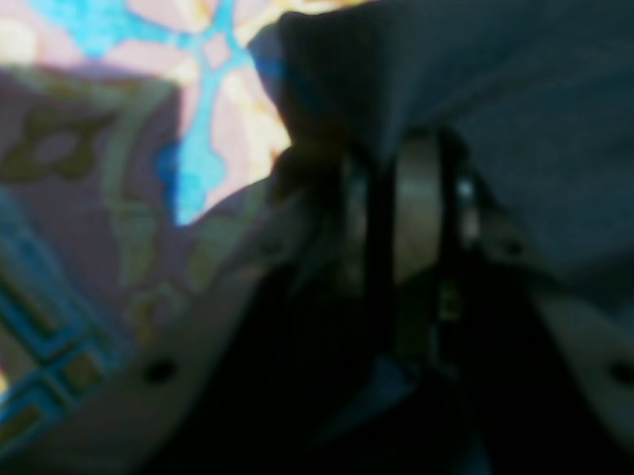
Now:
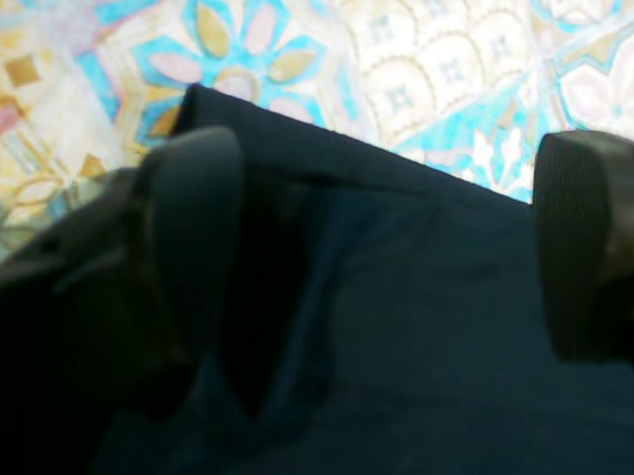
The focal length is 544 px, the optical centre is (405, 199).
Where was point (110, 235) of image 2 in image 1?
on the gripper
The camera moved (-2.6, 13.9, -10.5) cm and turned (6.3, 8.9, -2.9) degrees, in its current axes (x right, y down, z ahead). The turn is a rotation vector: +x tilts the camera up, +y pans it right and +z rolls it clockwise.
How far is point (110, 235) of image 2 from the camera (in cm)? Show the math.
Match in image 1: it moves with the camera, so can't triangulate
Estimated depth ≈ 7.5 cm
